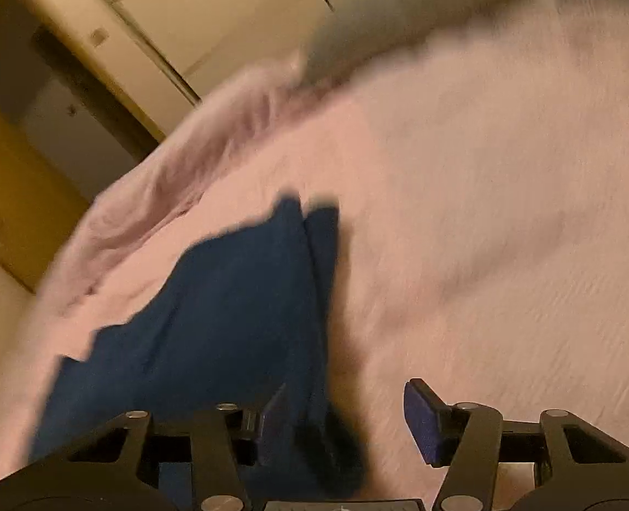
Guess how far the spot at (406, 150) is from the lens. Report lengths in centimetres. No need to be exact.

41 centimeters.

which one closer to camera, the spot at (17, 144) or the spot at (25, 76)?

The spot at (17, 144).

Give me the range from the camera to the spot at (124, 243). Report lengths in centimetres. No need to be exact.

79 centimeters.

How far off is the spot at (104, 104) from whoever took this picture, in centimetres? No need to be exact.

297 centimeters.

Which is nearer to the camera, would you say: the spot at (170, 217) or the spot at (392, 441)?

The spot at (392, 441).

